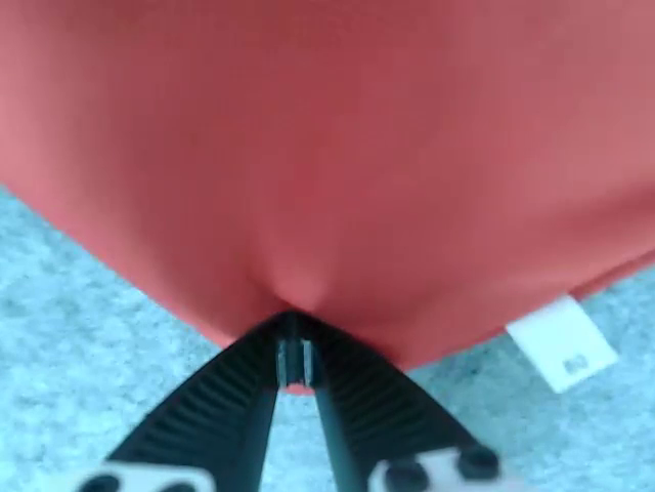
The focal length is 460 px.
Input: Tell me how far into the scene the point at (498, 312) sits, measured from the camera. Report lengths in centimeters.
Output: 13.1 centimeters
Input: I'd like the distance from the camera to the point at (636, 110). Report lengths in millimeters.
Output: 104 millimeters
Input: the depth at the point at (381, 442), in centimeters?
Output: 8.5 centimeters
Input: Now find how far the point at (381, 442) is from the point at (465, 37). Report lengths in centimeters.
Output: 7.8 centimeters
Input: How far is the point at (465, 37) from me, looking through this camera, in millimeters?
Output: 90 millimeters
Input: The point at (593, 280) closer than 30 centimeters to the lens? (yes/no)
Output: yes
